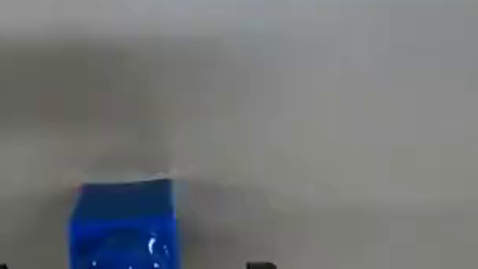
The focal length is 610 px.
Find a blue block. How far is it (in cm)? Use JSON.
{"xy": [123, 224], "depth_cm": 16.5}
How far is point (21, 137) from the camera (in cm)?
20.3
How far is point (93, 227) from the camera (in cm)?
16.4
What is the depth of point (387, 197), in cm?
20.8
